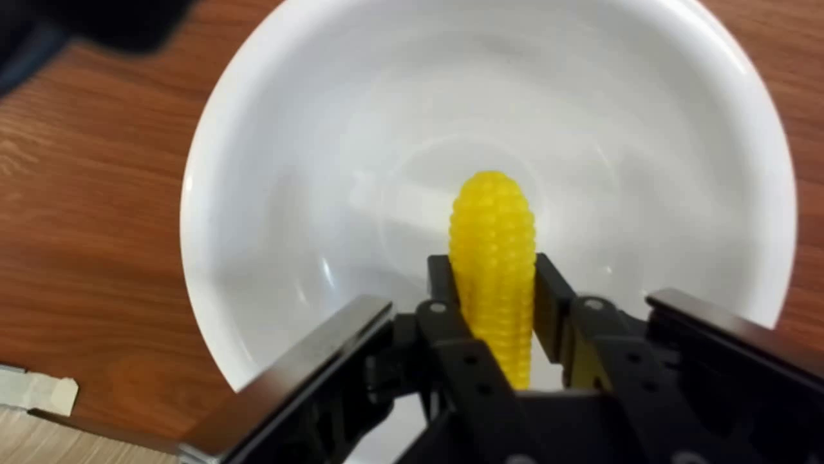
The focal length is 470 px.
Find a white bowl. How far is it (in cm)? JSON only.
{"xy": [360, 129], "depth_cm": 22.0}
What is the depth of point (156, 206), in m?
0.243
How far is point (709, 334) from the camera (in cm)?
11.3
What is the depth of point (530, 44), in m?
0.195
